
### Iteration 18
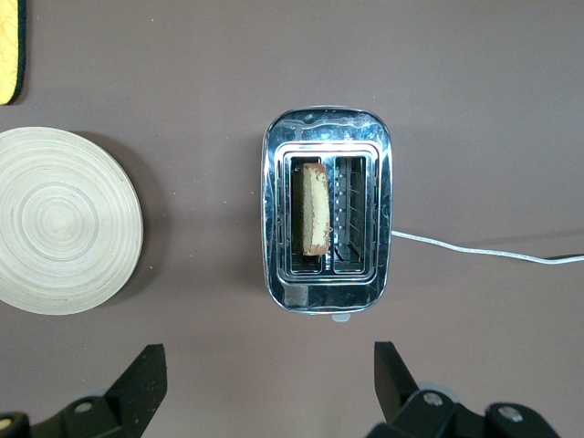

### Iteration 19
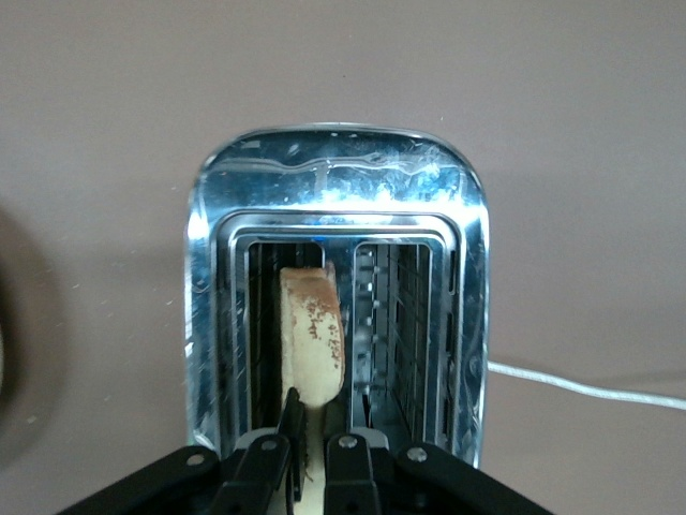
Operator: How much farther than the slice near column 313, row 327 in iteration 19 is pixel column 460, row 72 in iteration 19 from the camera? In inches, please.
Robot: 8.4 inches.

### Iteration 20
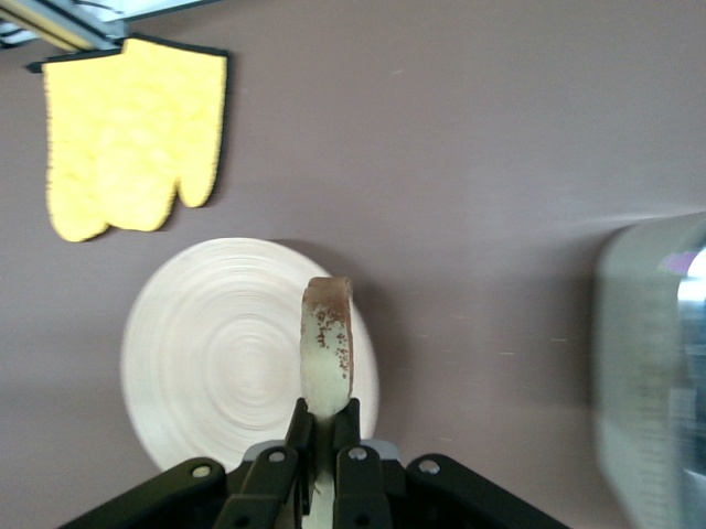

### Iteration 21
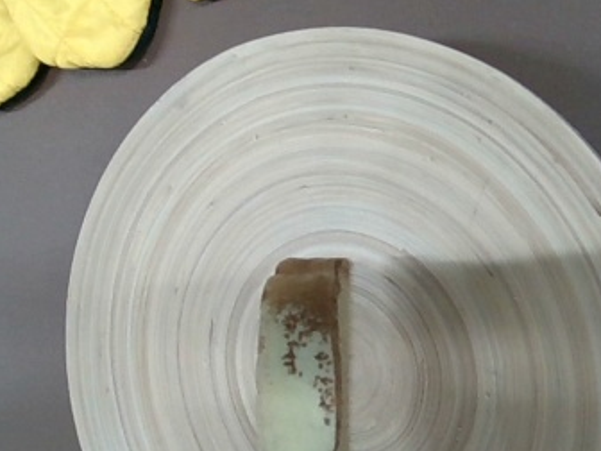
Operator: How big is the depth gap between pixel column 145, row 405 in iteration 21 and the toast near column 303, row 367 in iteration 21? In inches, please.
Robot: 8.4 inches.
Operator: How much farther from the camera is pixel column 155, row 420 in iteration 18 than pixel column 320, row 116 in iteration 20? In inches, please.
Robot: 7.3 inches.
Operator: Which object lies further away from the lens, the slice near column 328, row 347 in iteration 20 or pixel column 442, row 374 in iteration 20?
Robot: Pixel column 442, row 374 in iteration 20.
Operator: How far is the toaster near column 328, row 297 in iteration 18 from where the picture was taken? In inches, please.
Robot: 16.8 inches.
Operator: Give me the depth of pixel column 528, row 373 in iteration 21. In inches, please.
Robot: 10.5 inches.
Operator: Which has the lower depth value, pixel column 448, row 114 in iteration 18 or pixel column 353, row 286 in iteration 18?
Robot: Pixel column 353, row 286 in iteration 18.
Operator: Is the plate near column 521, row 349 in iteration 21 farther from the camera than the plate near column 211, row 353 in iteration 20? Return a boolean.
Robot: False
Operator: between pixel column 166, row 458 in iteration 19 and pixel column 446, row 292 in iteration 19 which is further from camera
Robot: Pixel column 446, row 292 in iteration 19.
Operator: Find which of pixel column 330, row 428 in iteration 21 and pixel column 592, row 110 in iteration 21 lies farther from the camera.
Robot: Pixel column 592, row 110 in iteration 21.
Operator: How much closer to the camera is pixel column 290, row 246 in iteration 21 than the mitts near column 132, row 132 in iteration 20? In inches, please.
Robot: 6.8 inches.
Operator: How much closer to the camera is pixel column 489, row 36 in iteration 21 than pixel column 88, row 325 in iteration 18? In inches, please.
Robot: 13.0 inches.
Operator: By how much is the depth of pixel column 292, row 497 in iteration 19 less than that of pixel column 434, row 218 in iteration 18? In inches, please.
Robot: 18.9 inches.
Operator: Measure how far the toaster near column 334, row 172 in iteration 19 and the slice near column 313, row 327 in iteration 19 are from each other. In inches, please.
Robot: 3.0 inches.
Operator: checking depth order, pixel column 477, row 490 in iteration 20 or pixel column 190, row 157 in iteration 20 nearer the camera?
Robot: Pixel column 477, row 490 in iteration 20.
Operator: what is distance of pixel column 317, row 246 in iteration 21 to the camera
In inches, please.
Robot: 12.6 inches.
